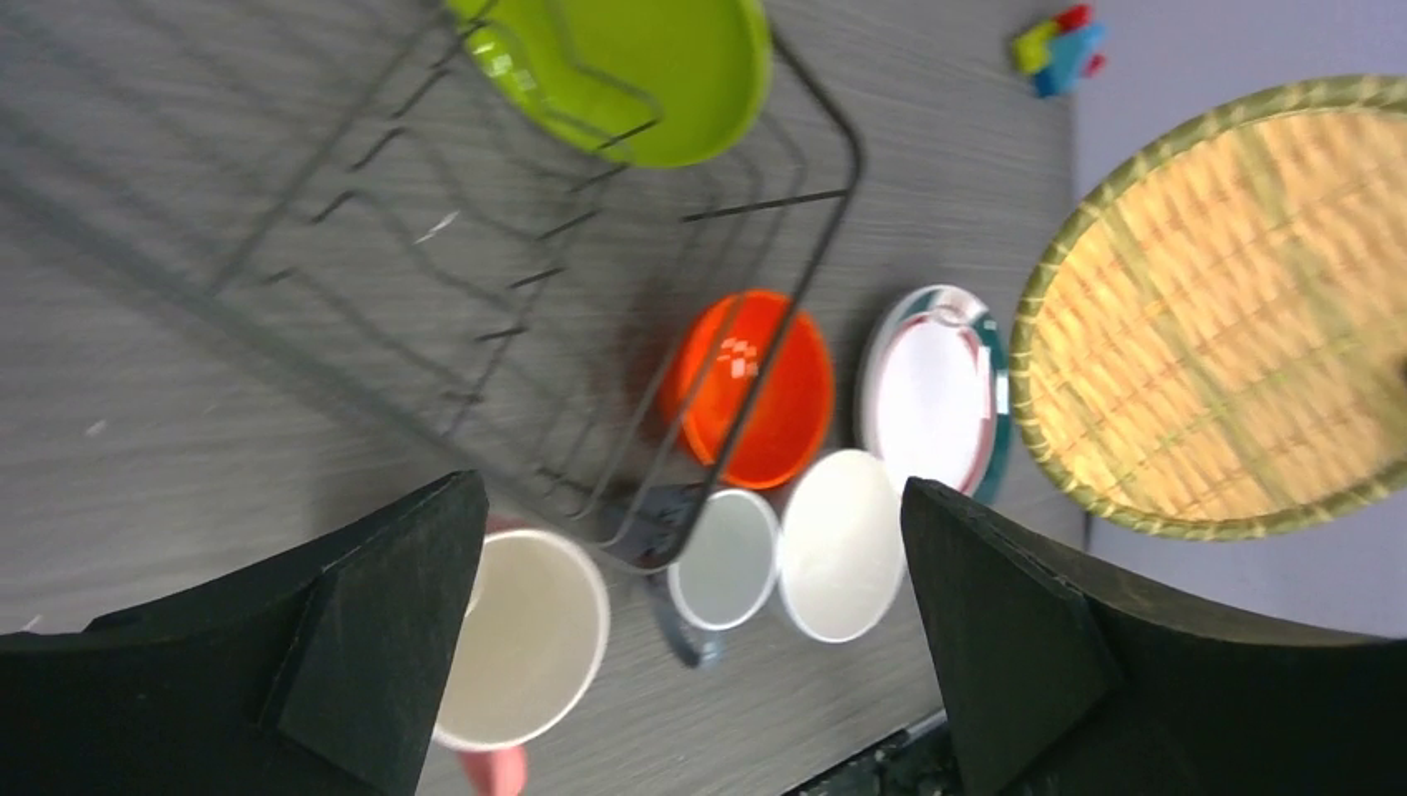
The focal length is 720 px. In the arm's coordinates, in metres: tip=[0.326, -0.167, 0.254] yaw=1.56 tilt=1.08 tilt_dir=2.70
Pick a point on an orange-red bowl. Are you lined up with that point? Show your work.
Orange-red bowl: at (783, 435)
Where the gripper would land if lowered straight down: (382, 461)
Gap right in the picture ≈ 0.217 m
Gap up in the picture ≈ 0.014 m
Picture right, in the arm's axes = (cos(yaw), sin(yaw)) = (cos(1.56), sin(1.56)) = (0.011, 1.000)
Picture up, in the arm's axes = (-sin(yaw), cos(yaw)) = (-1.000, 0.011)
Move = gap right × picture right + gap up × picture up = 0.217 × (0.011, 1.000) + 0.014 × (-1.000, 0.011) = (-0.012, 0.217) m
Goal = tip + move = (0.326, -0.167) + (-0.012, 0.217) = (0.314, 0.050) m
Length of the move = √((-0.012)² + 0.217²) = 0.217 m
Lined up (within 0.02 m)? 0.217 ≥ 0.02, so no
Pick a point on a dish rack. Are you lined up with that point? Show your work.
Dish rack: at (271, 153)
Where the gripper would land if lowered straight down: (382, 461)
Gap right in the picture ≈ -0.051 m
Gap up in the picture ≈ 0.132 m
Picture right, in the arm's axes = (cos(yaw), sin(yaw)) = (cos(1.56), sin(1.56)) = (0.011, 1.000)
Picture up, in the arm's axes = (-sin(yaw), cos(yaw)) = (-1.000, 0.011)
Move = gap right × picture right + gap up × picture up = -0.051 × (0.011, 1.000) + 0.132 × (-1.000, 0.011) = (-0.133, -0.050) m
Goal = tip + move = (0.326, -0.167) + (-0.133, -0.050) = (0.193, -0.217) m
Length of the move = √((-0.133)² + (-0.050)²) = 0.142 m
Lined up (within 0.02 m)? 0.142 ≥ 0.02, so no
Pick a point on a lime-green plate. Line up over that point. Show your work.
Lime-green plate: at (603, 65)
Where the gripper would land if lowered straight down: (382, 461)
Gap right in the picture ≈ 0.073 m
Gap up in the picture ≈ 0.185 m
Picture right, in the arm's axes = (cos(yaw), sin(yaw)) = (cos(1.56), sin(1.56)) = (0.011, 1.000)
Picture up, in the arm's axes = (-sin(yaw), cos(yaw)) = (-1.000, 0.011)
Move = gap right × picture right + gap up × picture up = 0.073 × (0.011, 1.000) + 0.185 × (-1.000, 0.011) = (-0.184, 0.075) m
Goal = tip + move = (0.326, -0.167) + (-0.184, 0.075) = (0.142, -0.092) m
Length of the move = √((-0.184)² + 0.075²) = 0.199 m
Lined up before the move (within 0.02 m)? 0.199 ≥ 0.02, so no
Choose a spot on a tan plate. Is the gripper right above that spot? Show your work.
Tan plate: at (1208, 335)
Where the gripper would land if lowered straight down: (382, 461)
Gap right in the picture ≈ 0.233 m
Gap up in the picture ≈ 0.052 m
Picture right, in the arm's axes = (cos(yaw), sin(yaw)) = (cos(1.56), sin(1.56)) = (0.011, 1.000)
Picture up, in the arm's axes = (-sin(yaw), cos(yaw)) = (-1.000, 0.011)
Move = gap right × picture right + gap up × picture up = 0.233 × (0.011, 1.000) + 0.052 × (-1.000, 0.011) = (-0.049, 0.234) m
Goal = tip + move = (0.326, -0.167) + (-0.049, 0.234) = (0.277, 0.067) m
Length of the move = √((-0.049)² + 0.234²) = 0.239 m
Lined up (within 0.02 m)? 0.239 ≥ 0.02, so no
